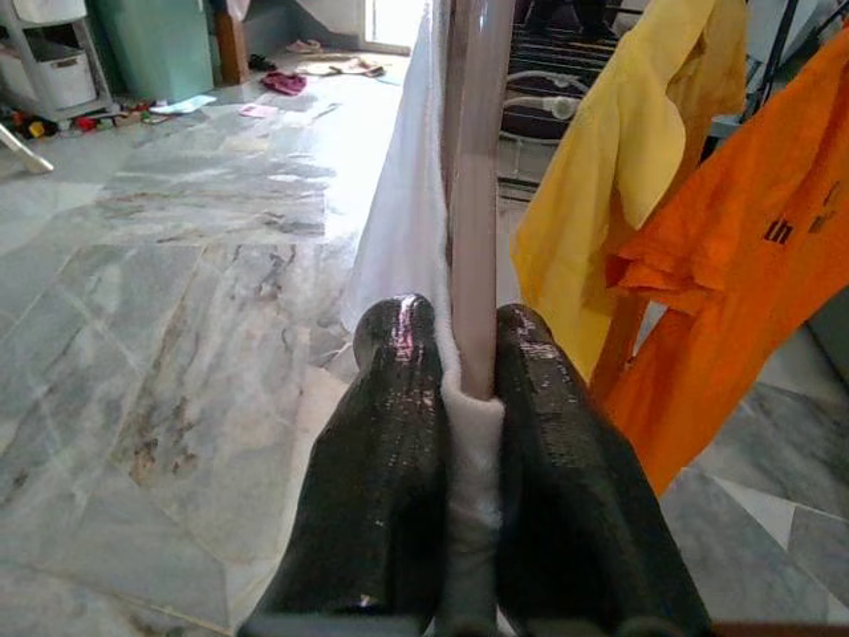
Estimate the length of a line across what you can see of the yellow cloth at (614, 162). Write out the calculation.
Actual size ~ 8.8 cm
Endpoints: (566, 135), (667, 191)
Size in the image = sqrt((667 - 566)**2 + (191 - 135)**2) = 115 px
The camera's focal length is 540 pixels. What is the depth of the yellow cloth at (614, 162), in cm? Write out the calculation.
Distance = focal length * actual size / size in the image = 540 * 8.8 / 115 = 41.3 cm
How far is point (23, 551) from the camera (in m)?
0.783
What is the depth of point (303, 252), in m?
1.401
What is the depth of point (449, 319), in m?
0.077
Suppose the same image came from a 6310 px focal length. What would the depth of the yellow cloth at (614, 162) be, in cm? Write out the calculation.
Distance = focal length * actual size / size in the image = 6310 * 8.8 / 115 = 482.9 cm
